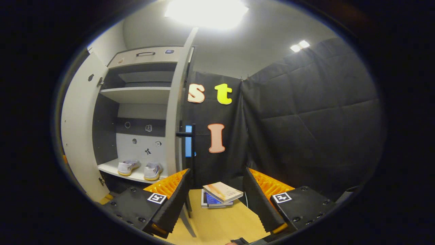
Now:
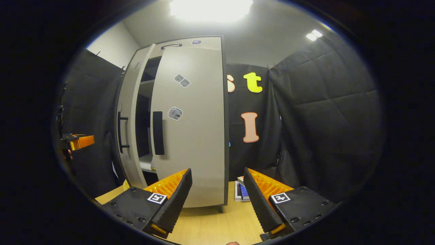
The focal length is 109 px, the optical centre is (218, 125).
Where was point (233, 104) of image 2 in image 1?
[200, 115]
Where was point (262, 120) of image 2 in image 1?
[230, 132]
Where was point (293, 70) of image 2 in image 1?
[265, 83]
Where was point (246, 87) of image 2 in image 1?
[216, 98]
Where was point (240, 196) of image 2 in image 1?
[206, 204]
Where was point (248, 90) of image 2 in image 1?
[217, 101]
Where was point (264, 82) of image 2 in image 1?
[234, 94]
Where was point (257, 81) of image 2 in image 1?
[228, 93]
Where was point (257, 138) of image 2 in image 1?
[223, 149]
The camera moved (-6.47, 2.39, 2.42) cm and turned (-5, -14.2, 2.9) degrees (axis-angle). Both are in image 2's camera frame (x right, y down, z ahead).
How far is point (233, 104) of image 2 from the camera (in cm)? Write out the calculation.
Match in image 1: (200, 115)
Lens distortion: small
Without the rotation = (200, 115) rotated by (5, 14.2, -2.9) degrees = (226, 106)
Parallax in x = 226 - 233 = -7 px, too small to triangulate
Estimated depth ≈ 106.2 cm
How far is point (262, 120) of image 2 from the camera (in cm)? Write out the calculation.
Match in image 1: (230, 132)
Lens distortion: small
Without the rotation = (230, 132) rotated by (5, 14.2, -2.9) degrees = (259, 121)
Parallax in x = 259 - 262 = -3 px, too small to triangulate
Estimated depth ≈ 107.3 cm
